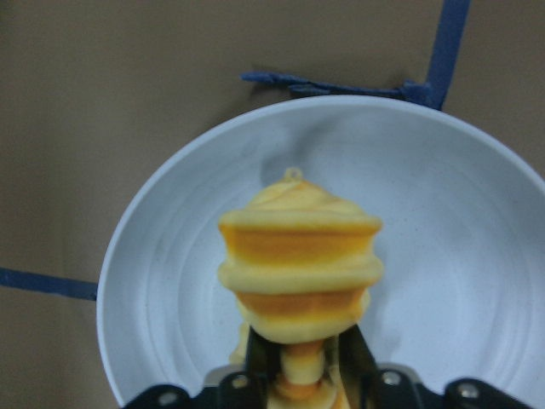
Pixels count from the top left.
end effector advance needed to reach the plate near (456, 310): 2 centimetres
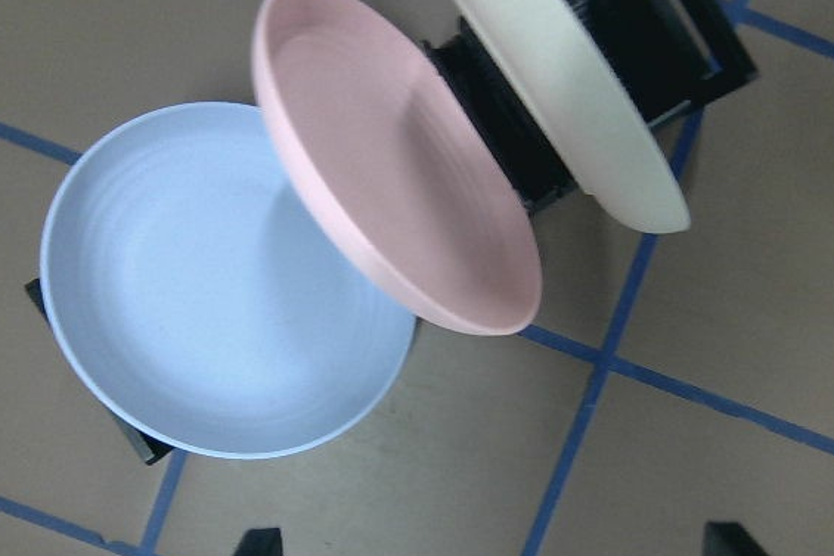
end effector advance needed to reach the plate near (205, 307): 26 centimetres
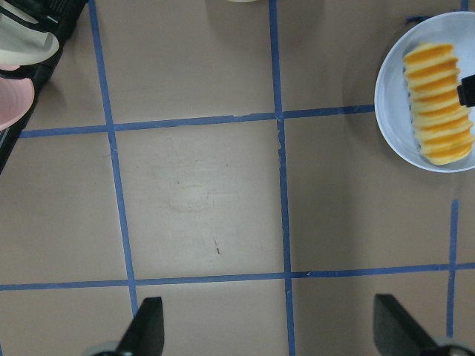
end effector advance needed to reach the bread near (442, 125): 28 centimetres
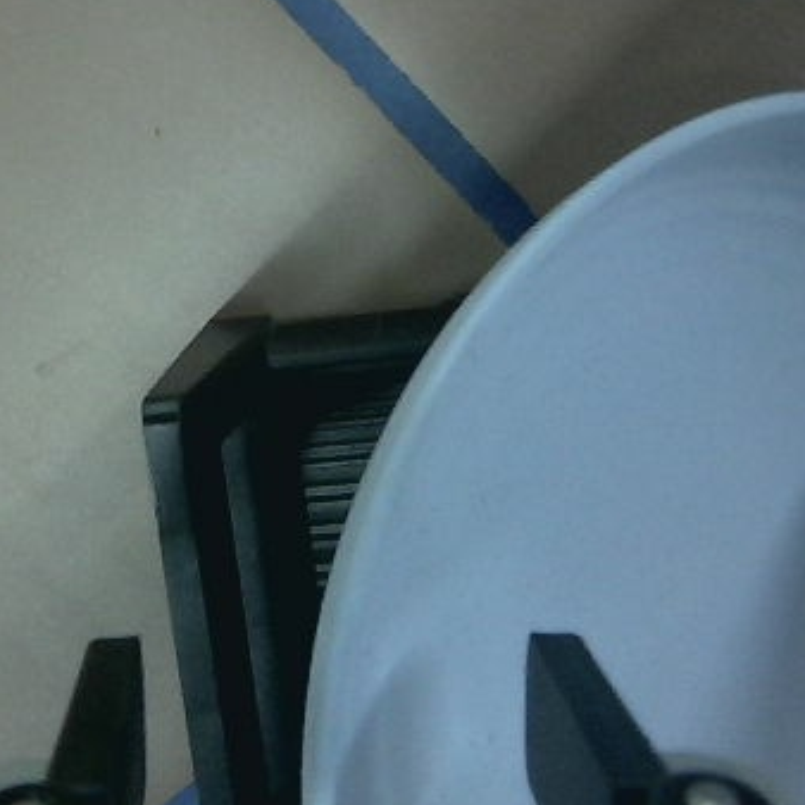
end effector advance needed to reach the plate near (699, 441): 6 centimetres
